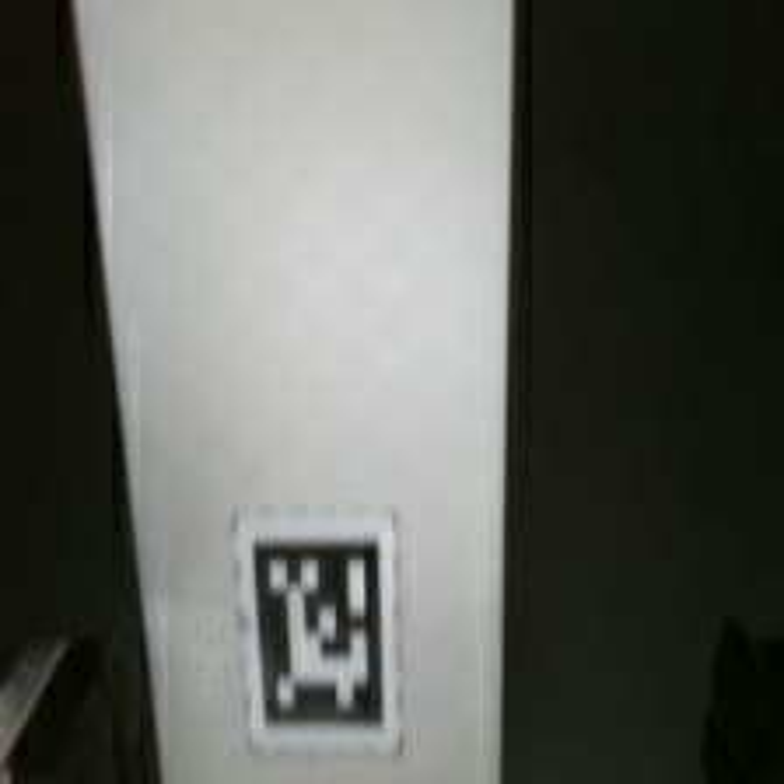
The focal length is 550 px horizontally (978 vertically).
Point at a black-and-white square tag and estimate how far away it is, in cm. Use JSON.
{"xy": [316, 589], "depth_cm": 8.8}
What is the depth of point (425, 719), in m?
0.091
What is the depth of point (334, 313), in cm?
8.0
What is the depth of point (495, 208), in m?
0.076
